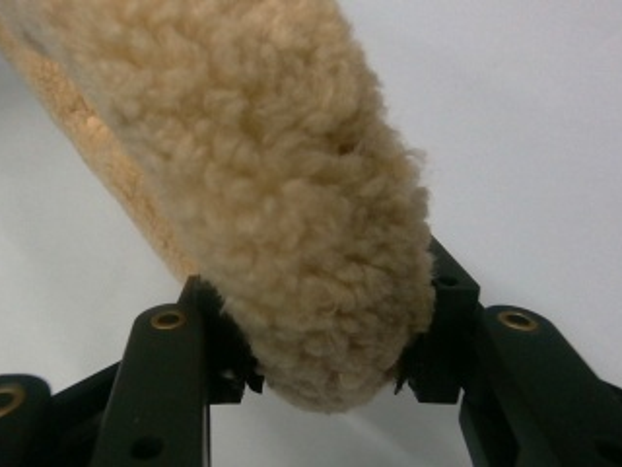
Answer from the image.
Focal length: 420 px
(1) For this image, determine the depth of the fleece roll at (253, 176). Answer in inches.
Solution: 2.5 in
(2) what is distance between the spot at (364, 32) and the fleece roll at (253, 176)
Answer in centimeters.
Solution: 23.9 cm
